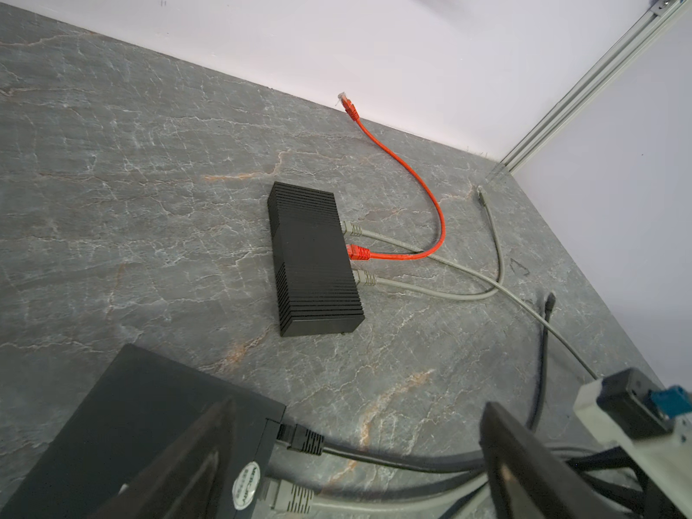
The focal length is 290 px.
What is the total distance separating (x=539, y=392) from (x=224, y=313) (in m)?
0.355

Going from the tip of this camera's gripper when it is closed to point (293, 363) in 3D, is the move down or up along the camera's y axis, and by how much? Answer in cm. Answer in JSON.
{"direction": "down", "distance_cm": 2.6}

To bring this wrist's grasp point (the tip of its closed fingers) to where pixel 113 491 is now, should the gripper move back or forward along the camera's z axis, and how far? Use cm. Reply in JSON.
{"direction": "forward", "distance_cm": 4.3}

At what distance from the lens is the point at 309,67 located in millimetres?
450

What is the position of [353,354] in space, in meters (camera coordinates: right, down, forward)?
(0.007, 0.078, 0.259)

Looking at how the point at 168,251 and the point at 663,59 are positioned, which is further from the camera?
the point at 663,59

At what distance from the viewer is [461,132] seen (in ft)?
2.164

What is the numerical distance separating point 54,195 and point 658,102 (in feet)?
3.029

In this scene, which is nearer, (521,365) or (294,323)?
(294,323)

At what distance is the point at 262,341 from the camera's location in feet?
0.752

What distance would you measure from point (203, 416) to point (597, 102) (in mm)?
892

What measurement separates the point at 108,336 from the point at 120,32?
14.15 inches

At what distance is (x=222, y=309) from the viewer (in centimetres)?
22.9

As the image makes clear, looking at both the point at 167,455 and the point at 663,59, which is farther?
the point at 663,59

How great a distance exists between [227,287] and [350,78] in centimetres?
40.3

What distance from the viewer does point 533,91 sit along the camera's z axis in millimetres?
629

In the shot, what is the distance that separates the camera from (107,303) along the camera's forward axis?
0.648 ft

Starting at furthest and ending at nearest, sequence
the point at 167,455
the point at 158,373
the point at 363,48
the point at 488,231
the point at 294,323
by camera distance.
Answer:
the point at 488,231, the point at 363,48, the point at 294,323, the point at 158,373, the point at 167,455

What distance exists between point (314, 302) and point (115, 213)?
0.169 m

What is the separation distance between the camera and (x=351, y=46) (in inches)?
17.58

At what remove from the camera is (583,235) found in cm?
65.9

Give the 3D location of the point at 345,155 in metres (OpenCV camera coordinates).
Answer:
(0.000, -0.142, 0.424)

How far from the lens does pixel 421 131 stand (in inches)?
24.33

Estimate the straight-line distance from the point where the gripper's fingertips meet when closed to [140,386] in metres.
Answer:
0.132

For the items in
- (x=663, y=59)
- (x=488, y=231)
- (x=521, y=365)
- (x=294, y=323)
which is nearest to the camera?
(x=294, y=323)

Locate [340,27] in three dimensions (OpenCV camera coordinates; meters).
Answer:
(-0.008, -0.317, 0.422)

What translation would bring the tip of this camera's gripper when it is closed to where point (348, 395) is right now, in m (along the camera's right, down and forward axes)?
(0.001, 0.053, 0.142)
